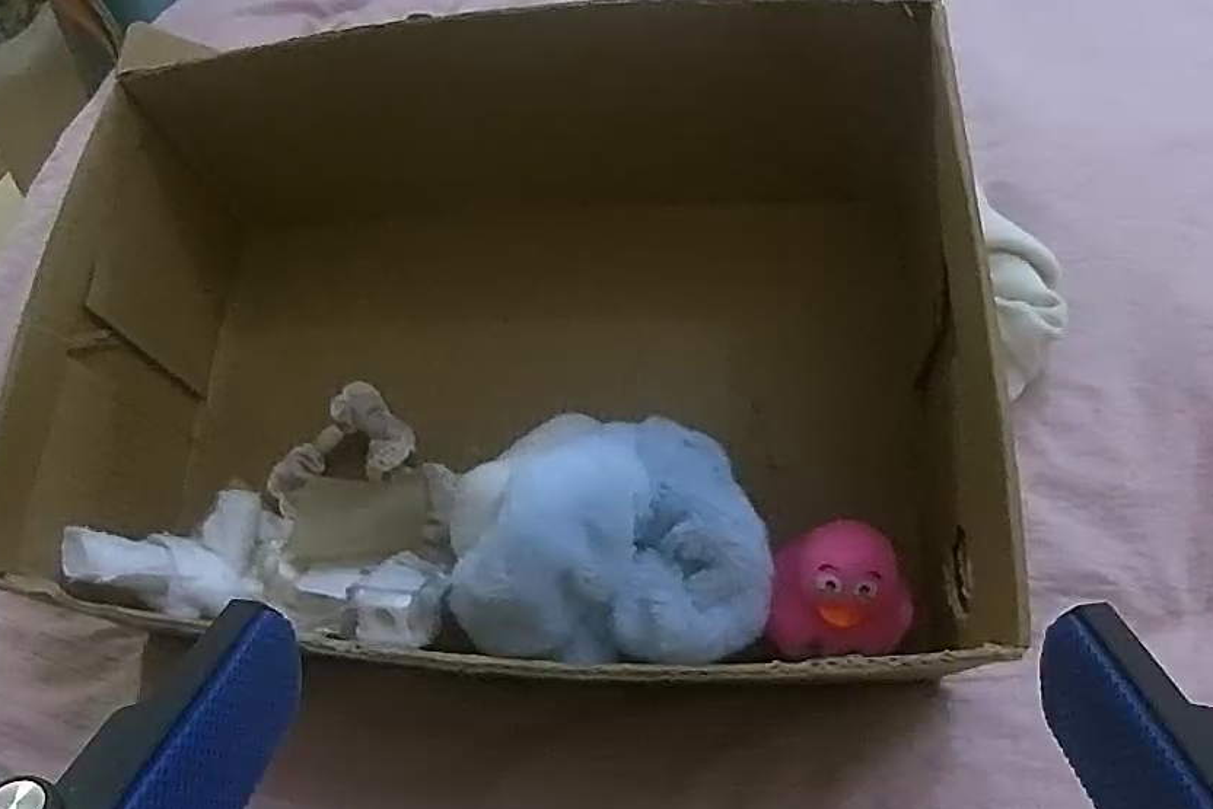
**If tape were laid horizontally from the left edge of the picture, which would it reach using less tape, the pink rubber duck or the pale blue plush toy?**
The pale blue plush toy

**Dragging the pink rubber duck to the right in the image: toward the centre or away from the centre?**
Away from the centre

